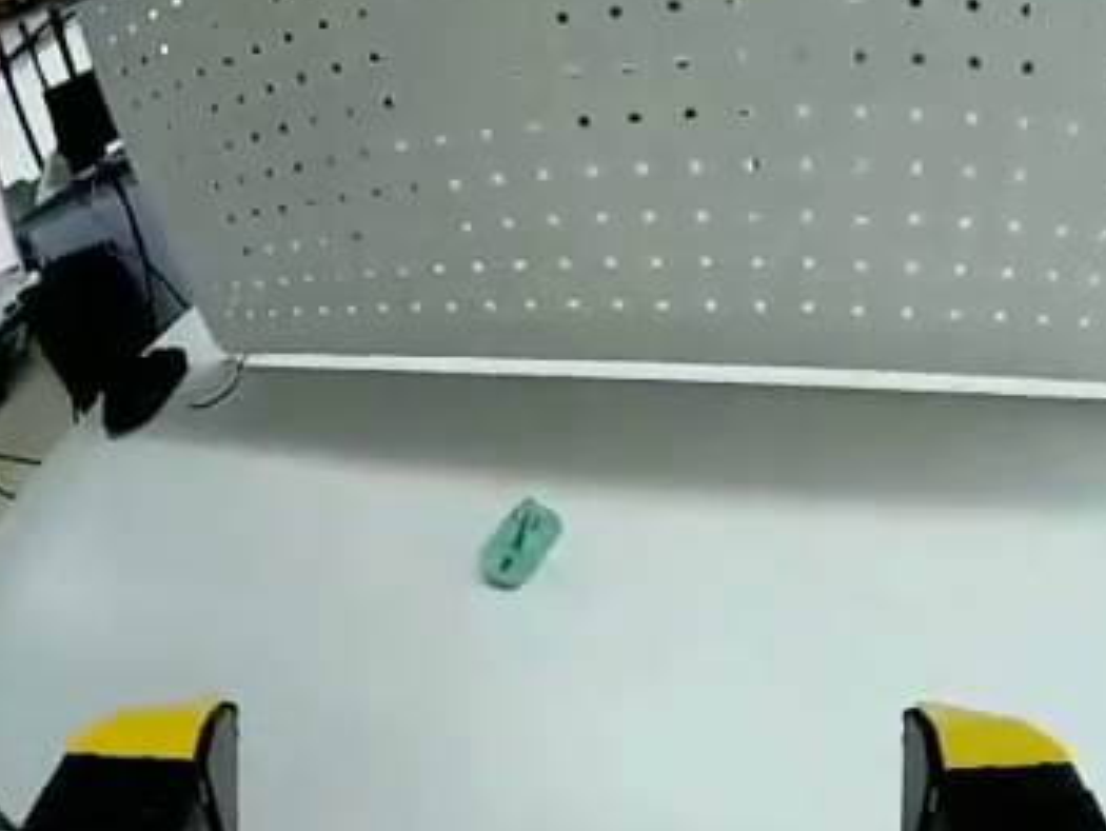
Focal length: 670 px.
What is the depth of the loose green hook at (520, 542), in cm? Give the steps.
Physical span ≈ 4.8 cm
Endpoints: (488, 586), (549, 505)
Span in pixels = √((549 - 488)² + (586 - 505)²) = 101 px
Distance = focal length × physical span / span in pixels = 670 × 4.8 / 101 = 31.8 cm
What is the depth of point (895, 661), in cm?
22.1
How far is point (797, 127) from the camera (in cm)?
26.5
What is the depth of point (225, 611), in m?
0.306
